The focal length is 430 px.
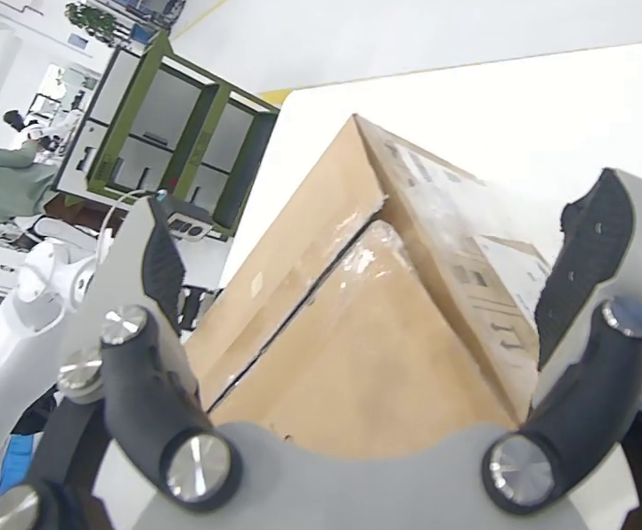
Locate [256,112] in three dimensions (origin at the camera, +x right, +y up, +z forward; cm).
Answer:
(-34.5, 74.2, 206.2)

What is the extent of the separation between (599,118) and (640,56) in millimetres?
59

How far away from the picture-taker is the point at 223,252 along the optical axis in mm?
2330

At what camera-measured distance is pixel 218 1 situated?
13.217ft

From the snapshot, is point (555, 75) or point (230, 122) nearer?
point (555, 75)

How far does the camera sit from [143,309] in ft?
0.289

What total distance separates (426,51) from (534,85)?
48.55 inches

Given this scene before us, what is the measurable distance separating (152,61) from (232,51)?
6.057 feet

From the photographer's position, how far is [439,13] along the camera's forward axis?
1402mm

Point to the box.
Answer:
(359,327)

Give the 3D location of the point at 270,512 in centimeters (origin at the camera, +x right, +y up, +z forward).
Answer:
(-0.6, -3.1, 6.0)

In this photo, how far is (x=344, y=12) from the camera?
1979 mm

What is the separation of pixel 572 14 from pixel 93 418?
131.2 cm

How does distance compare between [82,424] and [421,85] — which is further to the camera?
[421,85]

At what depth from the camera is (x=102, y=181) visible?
173.9 cm

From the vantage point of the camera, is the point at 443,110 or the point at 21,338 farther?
the point at 21,338

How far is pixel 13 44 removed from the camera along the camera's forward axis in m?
5.123

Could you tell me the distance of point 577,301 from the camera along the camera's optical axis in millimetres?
77
